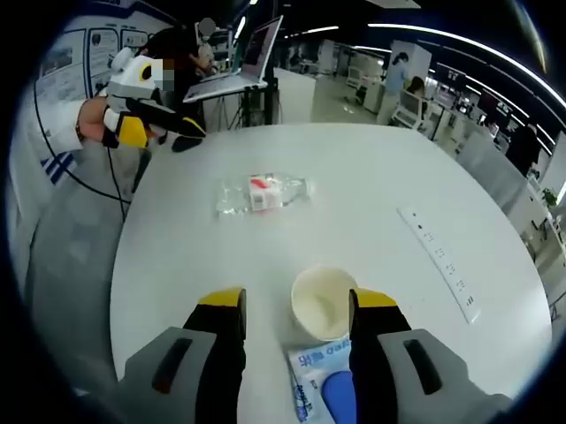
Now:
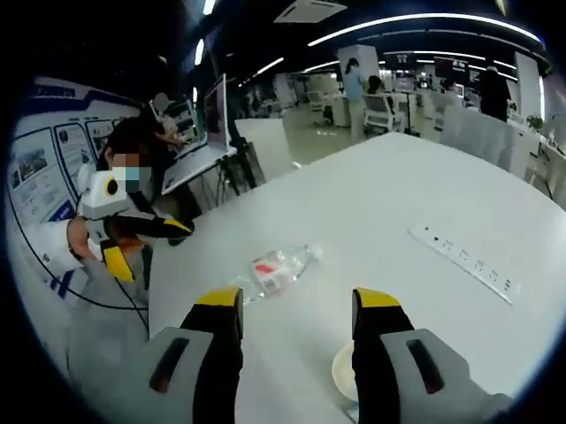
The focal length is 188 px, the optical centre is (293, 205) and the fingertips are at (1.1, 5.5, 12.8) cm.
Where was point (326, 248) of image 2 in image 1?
[319, 190]
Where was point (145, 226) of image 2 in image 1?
[163, 118]
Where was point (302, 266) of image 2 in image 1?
[291, 197]
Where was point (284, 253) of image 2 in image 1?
[280, 179]
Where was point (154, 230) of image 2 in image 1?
[170, 124]
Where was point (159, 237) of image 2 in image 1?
[172, 131]
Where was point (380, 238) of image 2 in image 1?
[371, 204]
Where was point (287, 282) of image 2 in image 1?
[274, 205]
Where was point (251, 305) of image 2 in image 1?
[234, 217]
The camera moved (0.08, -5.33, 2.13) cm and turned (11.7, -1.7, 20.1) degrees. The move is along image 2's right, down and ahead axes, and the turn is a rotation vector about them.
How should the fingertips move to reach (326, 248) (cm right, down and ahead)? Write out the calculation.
Match in image 1: (319, 190)
Lens distortion: small
Corrected for the turn = (319, 190) rotated by (-11.7, 1.7, -20.1) degrees = (325, 219)
Parallax in y = 219 - 248 = -29 px
Pixels from centre = 219 - 205 = 14 px
Depth = (focal length * move down - pixels from centre * move ahead) / parallax = (188 * (-5.33) - 14 * 2.13) / (-29) = (-1002.04 - 29.82) / (-29) = -1031.86 / (-29) = 35.6 cm
Right of the camera ~ 6.6 cm
Down from the camera ~ 8.4 cm
From the fingertips = (right, down, depth) - fingertips = (6.6, 8.4, 35.6) - (1.1, 5.5, 12.8) = (5.5, 2.9, 22.8) cm
Between the fingers? no
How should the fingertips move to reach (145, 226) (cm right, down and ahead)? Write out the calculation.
Match in image 1: (163, 118)
Lens distortion: too large to triangulate
Depth by eye ~ 21.8 cm
Right of the camera ~ -22.5 cm
Down from the camera ~ 3.2 cm
From the fingertips = (right, down, depth) - fingertips = (-22.5, 3.2, 21.8) - (1.1, 5.5, 12.8) = (-23.6, -2.3, 9.0) cm
Between the fingers? no
